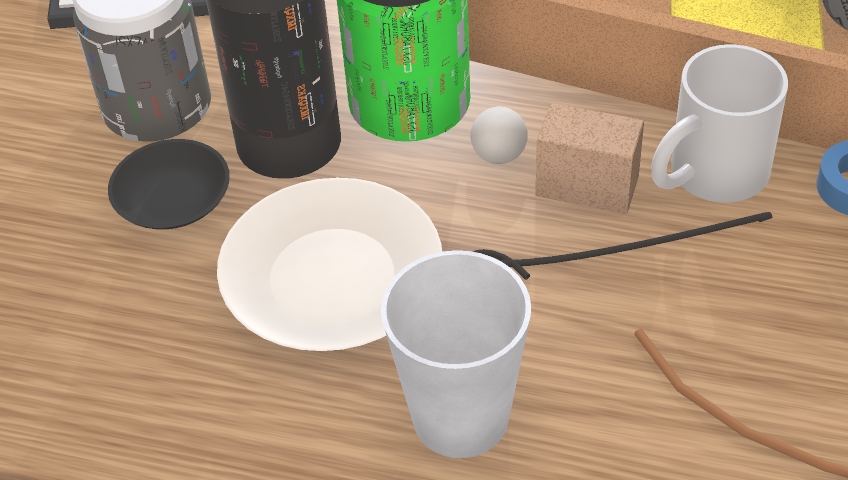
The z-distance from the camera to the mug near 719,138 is 37 in.
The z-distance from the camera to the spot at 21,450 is 34 in.
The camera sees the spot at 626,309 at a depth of 36 in.
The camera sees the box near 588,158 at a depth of 37 in.
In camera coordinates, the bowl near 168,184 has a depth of 40 in.
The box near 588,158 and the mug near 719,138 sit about 3 in from each other.
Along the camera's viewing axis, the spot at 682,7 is 42 in out.
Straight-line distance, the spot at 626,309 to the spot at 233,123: 12 in.
